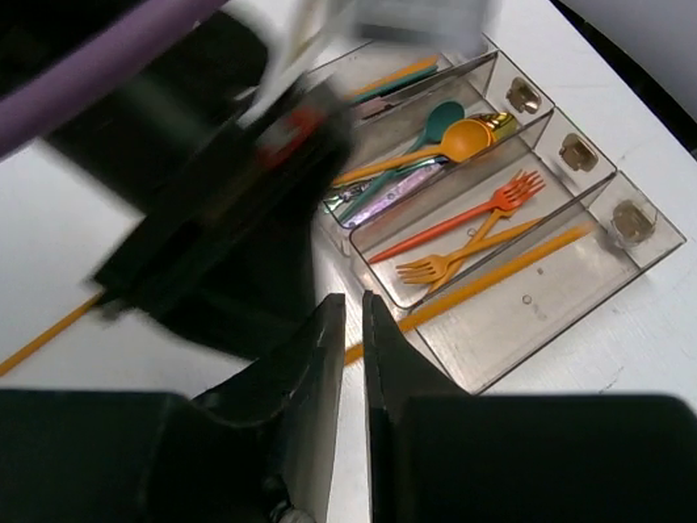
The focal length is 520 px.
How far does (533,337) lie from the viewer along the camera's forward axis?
43.4cm

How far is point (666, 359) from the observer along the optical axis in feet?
1.399

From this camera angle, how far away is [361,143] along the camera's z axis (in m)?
0.483

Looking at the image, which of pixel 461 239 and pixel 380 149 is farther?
pixel 380 149

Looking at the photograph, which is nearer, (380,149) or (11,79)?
(11,79)

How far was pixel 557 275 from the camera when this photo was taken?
456 mm

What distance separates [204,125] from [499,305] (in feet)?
1.129

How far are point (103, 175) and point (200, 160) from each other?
0.036 meters

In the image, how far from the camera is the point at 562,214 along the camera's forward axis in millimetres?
478

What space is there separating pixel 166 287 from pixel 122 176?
0.132 ft

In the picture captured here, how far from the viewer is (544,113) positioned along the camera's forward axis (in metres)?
0.454

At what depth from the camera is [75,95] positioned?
84 mm

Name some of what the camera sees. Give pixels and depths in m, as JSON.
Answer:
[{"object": "stick", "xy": [506, 268], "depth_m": 0.457}, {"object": "teal spoon", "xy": [435, 122], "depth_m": 0.492}, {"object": "end bin", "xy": [637, 254], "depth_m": 0.449}]

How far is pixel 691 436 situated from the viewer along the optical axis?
0.105ft

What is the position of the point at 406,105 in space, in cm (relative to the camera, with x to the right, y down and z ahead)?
(5.3, -14.2, 46.4)

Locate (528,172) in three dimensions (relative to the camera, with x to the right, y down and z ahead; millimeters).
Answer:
(176, -87, 492)

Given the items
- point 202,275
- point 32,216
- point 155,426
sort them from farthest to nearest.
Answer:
point 32,216 > point 202,275 > point 155,426

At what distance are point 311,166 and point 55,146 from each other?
0.078 m
